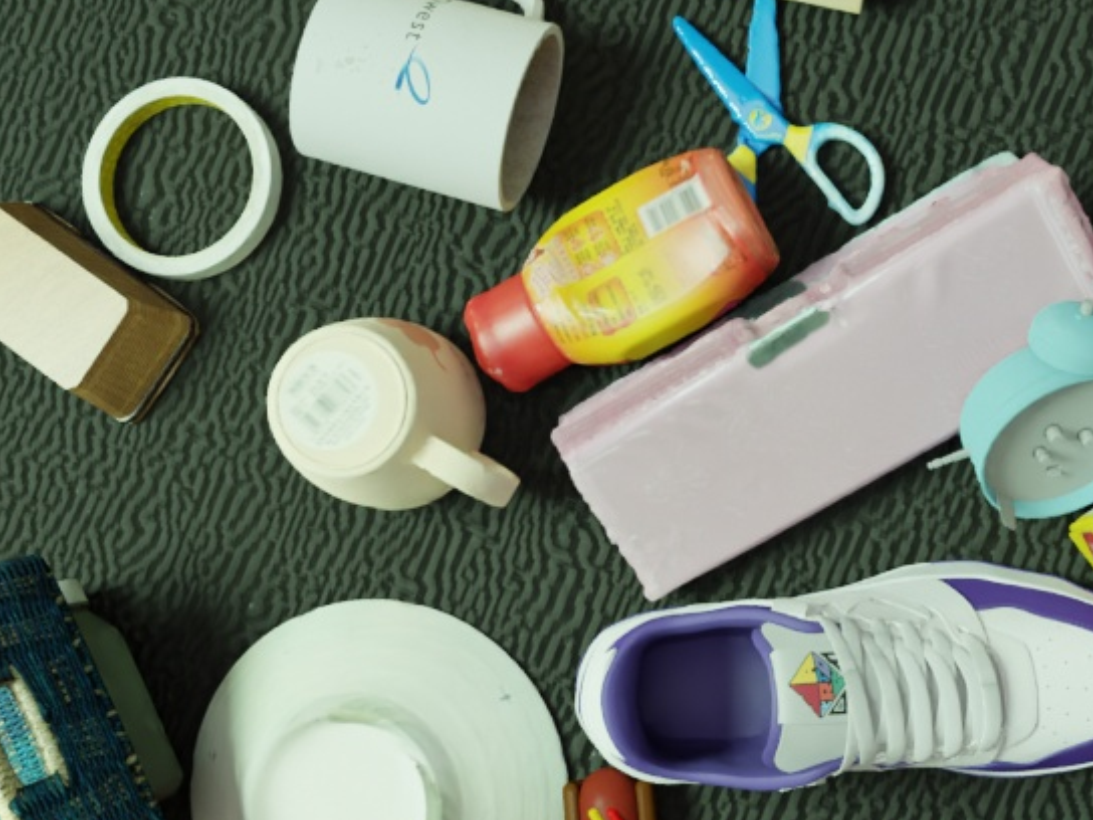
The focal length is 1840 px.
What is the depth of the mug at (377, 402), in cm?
79.3
